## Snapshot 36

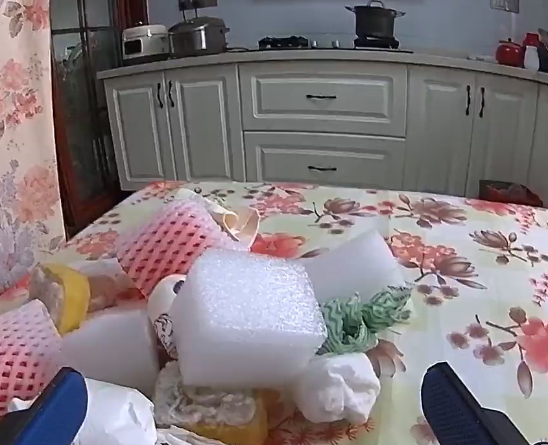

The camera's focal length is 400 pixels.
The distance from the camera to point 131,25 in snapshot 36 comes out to 87.6in.
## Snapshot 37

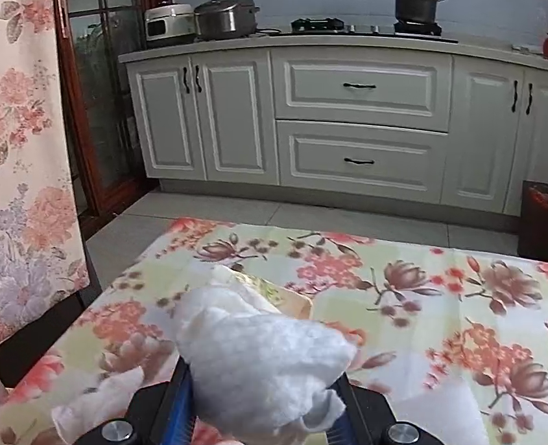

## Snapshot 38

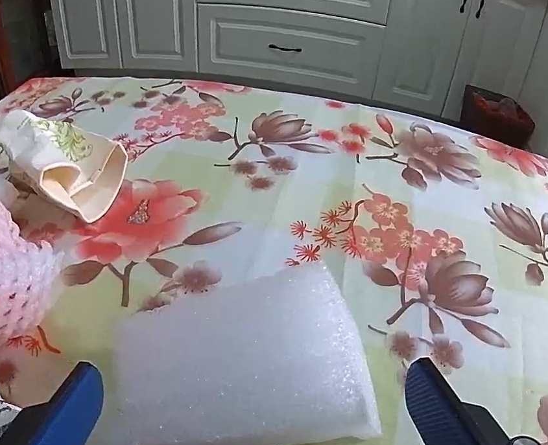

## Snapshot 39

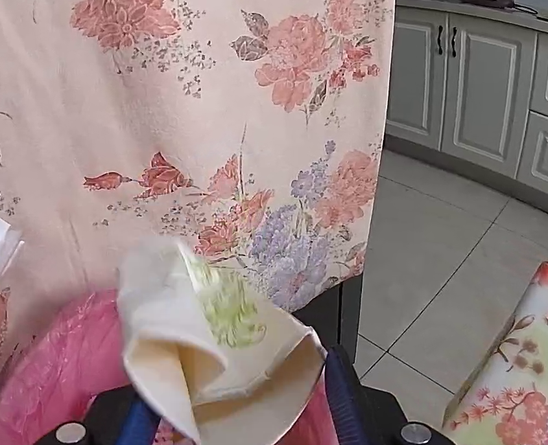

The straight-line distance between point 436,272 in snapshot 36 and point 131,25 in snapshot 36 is 99.0in.
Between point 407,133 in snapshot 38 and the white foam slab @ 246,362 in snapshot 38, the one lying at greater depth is point 407,133 in snapshot 38.
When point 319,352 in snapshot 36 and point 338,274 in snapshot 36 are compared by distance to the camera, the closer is point 319,352 in snapshot 36.
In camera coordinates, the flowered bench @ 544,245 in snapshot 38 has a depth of 9.3in.
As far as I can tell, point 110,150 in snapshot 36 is 87.9in from the camera.
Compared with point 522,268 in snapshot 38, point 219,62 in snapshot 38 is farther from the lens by 53.9in.
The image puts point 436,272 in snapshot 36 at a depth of 14.2in.
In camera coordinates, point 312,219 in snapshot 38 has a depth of 9.2in.
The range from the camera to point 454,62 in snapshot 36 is 56.6in.
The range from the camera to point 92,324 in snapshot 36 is 9.9in.
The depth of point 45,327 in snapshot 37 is 27.1in.
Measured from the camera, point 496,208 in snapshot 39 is 59.5in away.
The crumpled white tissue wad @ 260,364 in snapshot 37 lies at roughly 3.6in from the camera.
